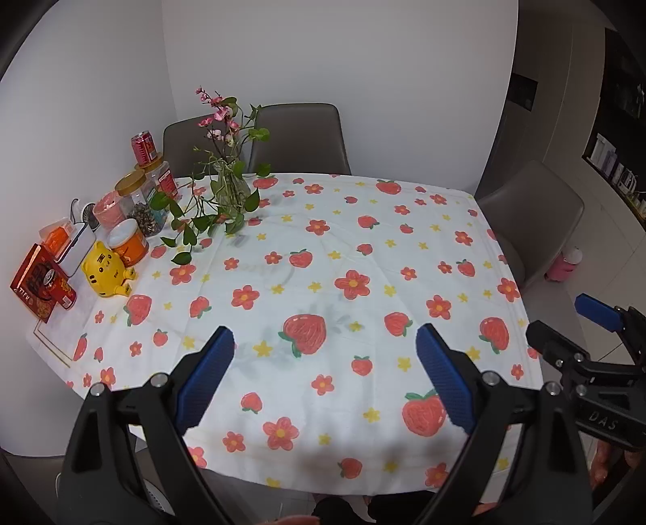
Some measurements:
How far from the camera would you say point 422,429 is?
11.6 in
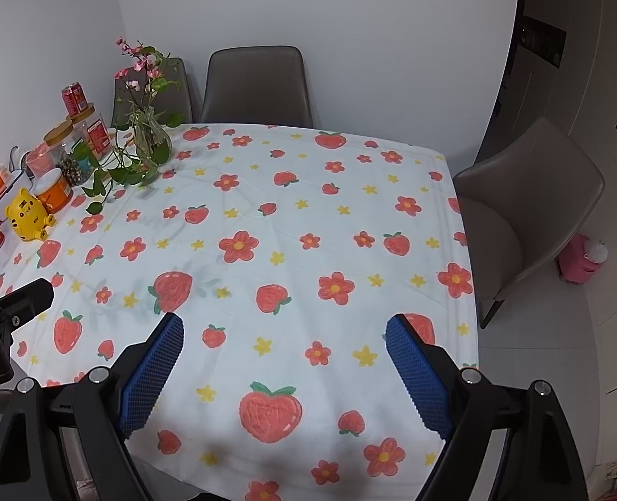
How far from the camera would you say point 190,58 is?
39.9 in
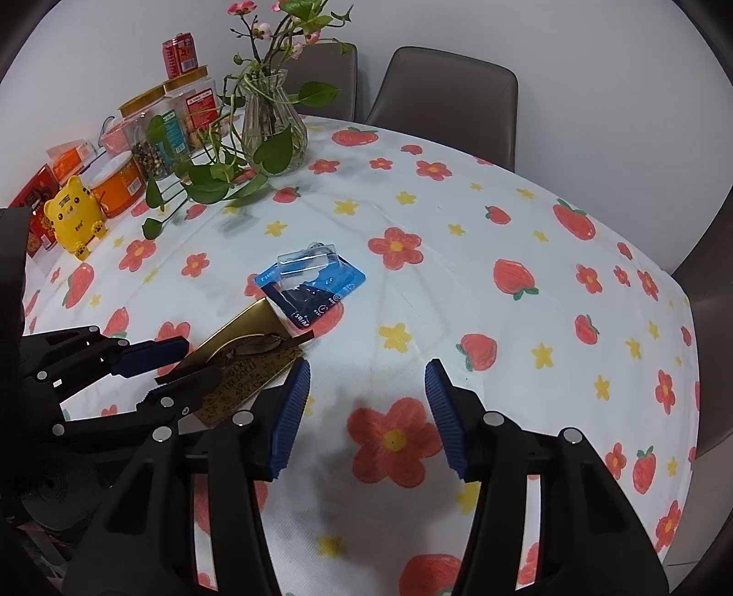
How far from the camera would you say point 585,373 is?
7.8 in
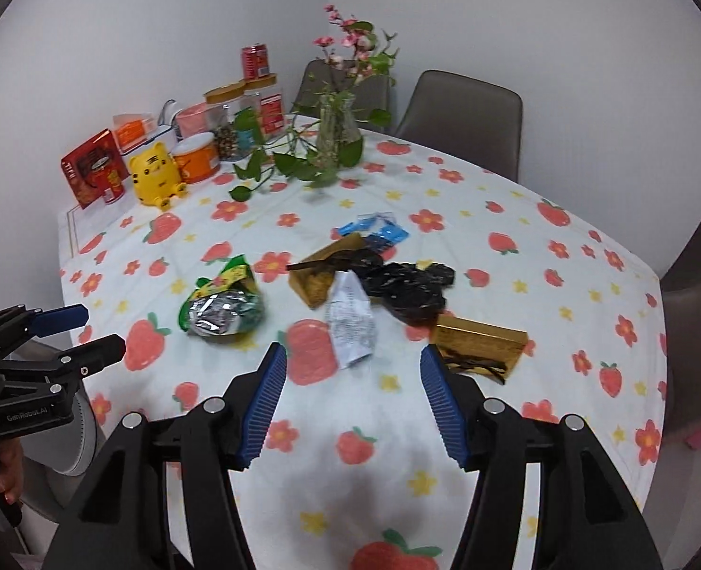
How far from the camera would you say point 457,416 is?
3.0 in
